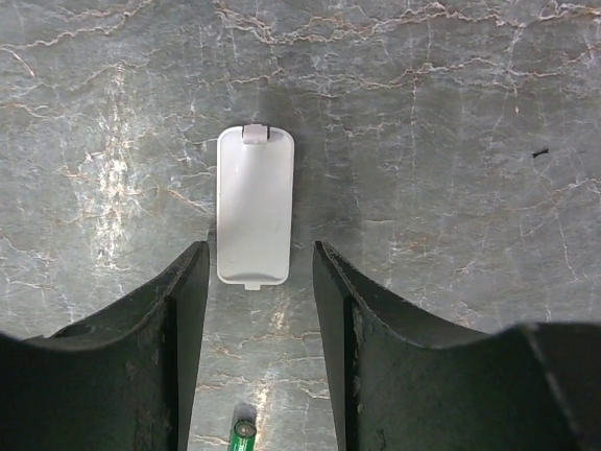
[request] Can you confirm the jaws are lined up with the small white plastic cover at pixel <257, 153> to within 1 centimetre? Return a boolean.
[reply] false
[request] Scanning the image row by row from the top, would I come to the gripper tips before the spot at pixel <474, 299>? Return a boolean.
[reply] true
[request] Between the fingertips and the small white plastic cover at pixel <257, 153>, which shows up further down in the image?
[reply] the fingertips
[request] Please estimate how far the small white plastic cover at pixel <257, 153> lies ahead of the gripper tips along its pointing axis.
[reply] about 2.6 centimetres
